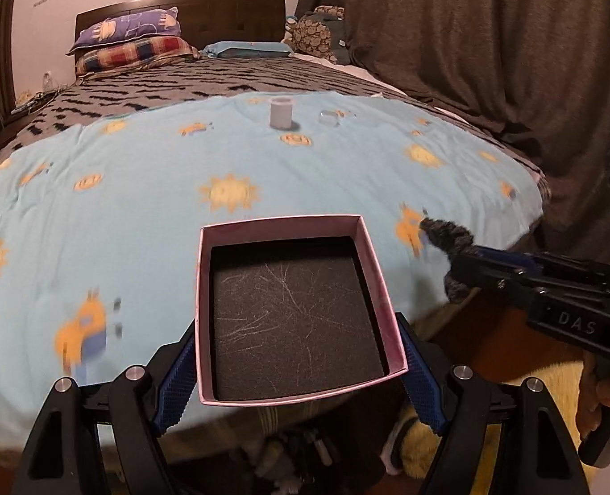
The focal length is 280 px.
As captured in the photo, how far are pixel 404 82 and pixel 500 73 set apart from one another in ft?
1.613

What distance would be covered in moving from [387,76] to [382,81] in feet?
0.152

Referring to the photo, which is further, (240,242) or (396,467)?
(396,467)

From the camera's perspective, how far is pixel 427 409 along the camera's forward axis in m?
0.070

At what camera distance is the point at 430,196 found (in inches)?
11.41

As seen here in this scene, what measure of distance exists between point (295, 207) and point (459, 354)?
2.417 feet

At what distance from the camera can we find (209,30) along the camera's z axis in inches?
50.91

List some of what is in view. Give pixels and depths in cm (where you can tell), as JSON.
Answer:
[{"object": "grey zebra-striped blanket", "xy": [220, 81], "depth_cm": 68.4}, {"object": "bed", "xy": [122, 235], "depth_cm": 19.6}, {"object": "brown curtain", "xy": [501, 48]}]

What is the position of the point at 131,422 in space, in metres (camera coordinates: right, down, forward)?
(-0.044, 0.045, 0.049)

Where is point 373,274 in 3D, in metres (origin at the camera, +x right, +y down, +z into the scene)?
(0.029, 0.012, 0.116)

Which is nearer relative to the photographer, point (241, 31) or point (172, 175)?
point (172, 175)

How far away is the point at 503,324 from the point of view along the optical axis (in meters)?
0.758

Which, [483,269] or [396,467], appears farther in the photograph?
[396,467]

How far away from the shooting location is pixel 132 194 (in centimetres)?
23.8

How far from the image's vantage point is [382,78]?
1.171 meters

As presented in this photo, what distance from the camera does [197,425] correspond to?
0.475 ft

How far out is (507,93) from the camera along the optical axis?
772 mm

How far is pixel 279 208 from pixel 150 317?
0.145 metres
